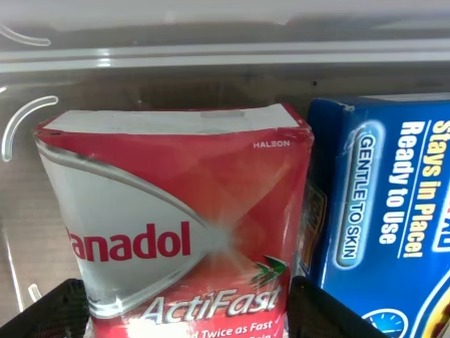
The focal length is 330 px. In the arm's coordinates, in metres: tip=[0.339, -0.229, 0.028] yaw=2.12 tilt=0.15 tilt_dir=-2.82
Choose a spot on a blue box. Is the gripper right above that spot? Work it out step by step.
Blue box: at (402, 184)
Spot straight below the gripper: (174, 294)
Error right in the picture ≈ 0.063 m
Error up in the picture ≈ 0.033 m
Picture right, in the arm's axes = (cos(yaw), sin(yaw)) = (cos(2.12), sin(2.12)) = (-0.522, 0.853)
Picture up, in the arm's axes = (-sin(yaw), cos(yaw)) = (-0.853, -0.522)
Move = error right · picture right + error up · picture up = 0.063 · (-0.522, 0.853) + 0.033 · (-0.853, -0.522) = (-0.061, 0.037) m
New position = tip + move = (0.339, -0.229) + (-0.061, 0.037) = (0.278, -0.192) m
Length of the move = √((-0.061)² + 0.037²) = 0.071 m
Lined up (within 0.02 m)? 0.071 ≥ 0.02, so no
